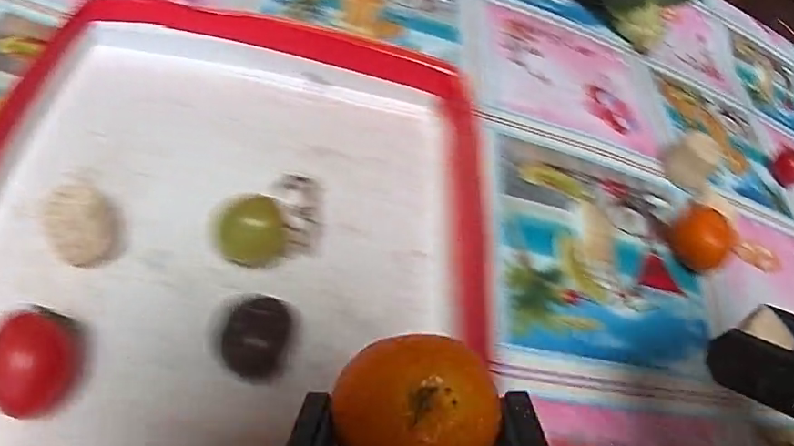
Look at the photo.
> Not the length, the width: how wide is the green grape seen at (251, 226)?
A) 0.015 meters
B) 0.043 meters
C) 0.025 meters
C
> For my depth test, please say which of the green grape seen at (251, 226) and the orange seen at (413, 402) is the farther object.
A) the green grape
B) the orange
A
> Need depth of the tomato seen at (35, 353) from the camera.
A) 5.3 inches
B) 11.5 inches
A
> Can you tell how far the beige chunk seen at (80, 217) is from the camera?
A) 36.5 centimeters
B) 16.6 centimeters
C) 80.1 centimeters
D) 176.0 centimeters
B
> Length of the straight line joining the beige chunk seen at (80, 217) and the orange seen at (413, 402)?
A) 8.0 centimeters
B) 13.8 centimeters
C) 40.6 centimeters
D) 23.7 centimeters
B
